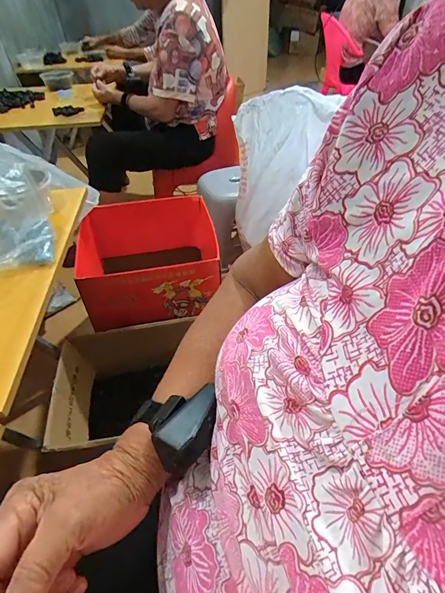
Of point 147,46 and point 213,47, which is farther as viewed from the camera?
point 147,46

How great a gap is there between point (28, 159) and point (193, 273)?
53.9cm

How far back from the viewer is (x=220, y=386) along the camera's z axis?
0.802 ft

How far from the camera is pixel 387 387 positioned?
15.7 centimetres

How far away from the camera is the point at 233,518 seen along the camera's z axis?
0.696 feet

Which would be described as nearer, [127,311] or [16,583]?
[16,583]

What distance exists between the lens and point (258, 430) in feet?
0.66

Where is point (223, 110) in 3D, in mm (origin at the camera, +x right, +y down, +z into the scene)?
(4, -735, 1395)

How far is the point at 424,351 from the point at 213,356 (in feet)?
0.63

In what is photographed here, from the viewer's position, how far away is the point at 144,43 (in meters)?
2.09

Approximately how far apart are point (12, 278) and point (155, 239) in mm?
632

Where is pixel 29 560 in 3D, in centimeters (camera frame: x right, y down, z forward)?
(-11.1, 15.3, 20.4)

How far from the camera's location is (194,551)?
23.8 cm

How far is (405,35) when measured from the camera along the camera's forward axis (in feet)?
0.64

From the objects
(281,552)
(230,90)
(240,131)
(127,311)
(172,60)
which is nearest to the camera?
(281,552)

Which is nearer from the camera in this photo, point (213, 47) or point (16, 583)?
point (16, 583)

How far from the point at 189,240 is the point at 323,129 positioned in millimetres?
562

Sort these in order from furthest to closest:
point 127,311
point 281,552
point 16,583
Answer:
point 127,311
point 16,583
point 281,552

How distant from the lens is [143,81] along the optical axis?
55.49 inches

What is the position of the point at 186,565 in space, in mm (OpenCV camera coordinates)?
(-25, 184, 241)

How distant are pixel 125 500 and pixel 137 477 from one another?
0.66 inches

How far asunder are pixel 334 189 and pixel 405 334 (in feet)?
0.33

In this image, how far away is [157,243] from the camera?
1221mm
